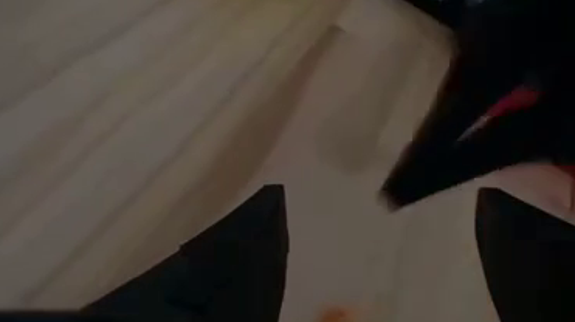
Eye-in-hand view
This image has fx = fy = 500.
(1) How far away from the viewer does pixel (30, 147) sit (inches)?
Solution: ~12.1 inches.
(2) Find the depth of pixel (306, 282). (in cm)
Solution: ~31.1 centimeters.
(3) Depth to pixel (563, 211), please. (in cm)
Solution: ~42.7 centimeters.
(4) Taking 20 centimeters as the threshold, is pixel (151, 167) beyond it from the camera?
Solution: Yep.
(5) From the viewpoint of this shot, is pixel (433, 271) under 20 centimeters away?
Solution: Nope.
